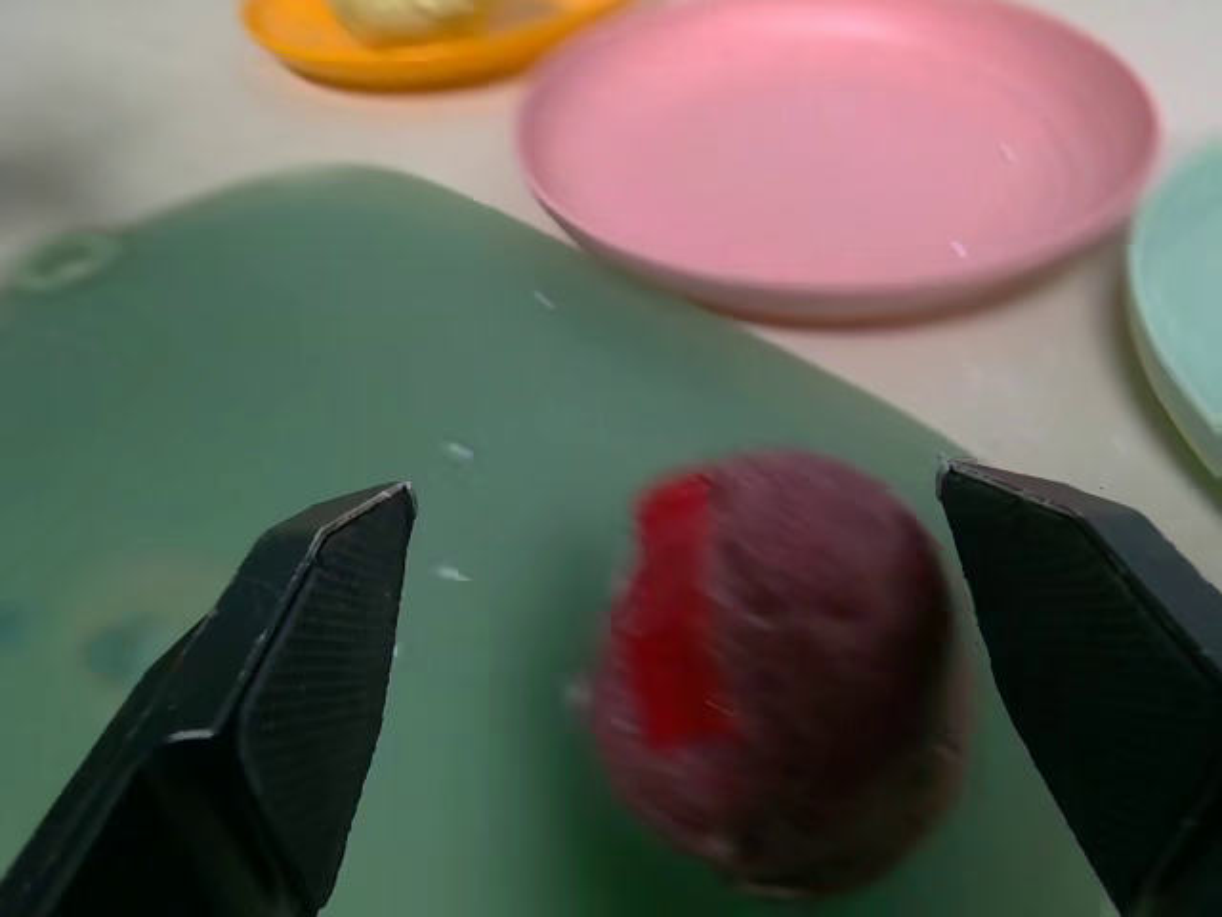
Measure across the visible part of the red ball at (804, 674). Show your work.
Physical size ≈ 4.9 cm
Endpoints: (601, 655), (966, 690)
Apparent size = sqrt((966 - 601)^2 + (690 - 655)^2) = 367 px
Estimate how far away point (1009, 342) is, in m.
0.19
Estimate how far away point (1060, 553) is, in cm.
7.4
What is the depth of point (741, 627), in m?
0.09
